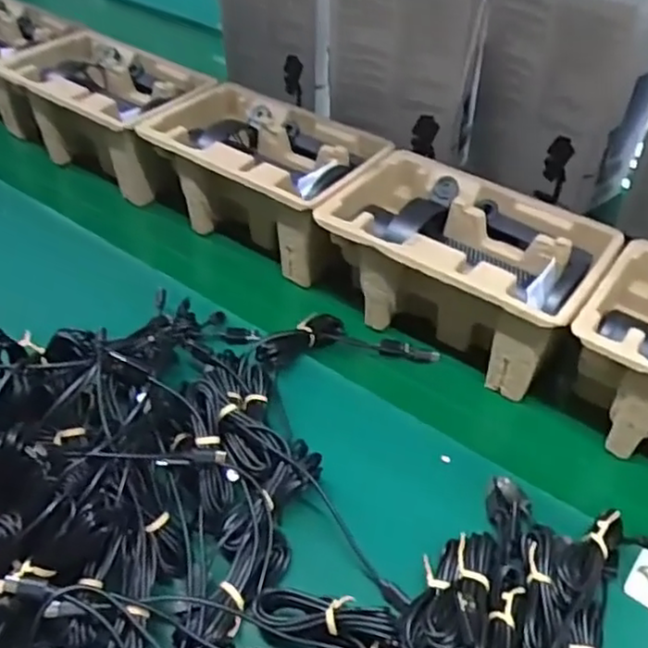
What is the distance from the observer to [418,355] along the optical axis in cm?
61.0

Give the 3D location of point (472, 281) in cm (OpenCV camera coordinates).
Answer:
(11.3, -3.2, 51.8)

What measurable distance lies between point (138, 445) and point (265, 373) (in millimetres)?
146

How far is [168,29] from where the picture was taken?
1267 millimetres

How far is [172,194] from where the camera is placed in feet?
2.375

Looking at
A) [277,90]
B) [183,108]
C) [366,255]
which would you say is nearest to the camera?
[366,255]

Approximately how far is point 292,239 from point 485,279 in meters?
0.201

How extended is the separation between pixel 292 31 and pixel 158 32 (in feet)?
1.689

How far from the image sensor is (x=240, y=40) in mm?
899

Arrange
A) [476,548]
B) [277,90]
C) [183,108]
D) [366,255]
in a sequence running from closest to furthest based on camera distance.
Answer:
[476,548] < [366,255] < [183,108] < [277,90]

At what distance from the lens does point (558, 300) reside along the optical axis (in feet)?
1.721

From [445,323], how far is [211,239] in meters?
0.275

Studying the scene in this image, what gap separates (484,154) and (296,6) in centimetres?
28.8

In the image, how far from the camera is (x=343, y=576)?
19.09 inches

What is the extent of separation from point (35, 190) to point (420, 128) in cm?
46.5

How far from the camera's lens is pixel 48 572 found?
387mm

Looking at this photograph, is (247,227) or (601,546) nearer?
(601,546)

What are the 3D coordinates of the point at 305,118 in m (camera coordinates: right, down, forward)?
(-0.019, -0.214, 0.714)

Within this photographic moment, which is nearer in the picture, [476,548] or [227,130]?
[476,548]

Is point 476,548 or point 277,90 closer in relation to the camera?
point 476,548

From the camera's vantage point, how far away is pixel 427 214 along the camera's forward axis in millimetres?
607

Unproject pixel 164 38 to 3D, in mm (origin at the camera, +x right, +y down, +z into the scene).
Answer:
(-291, -520, 1242)

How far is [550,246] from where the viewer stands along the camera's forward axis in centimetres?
57.2
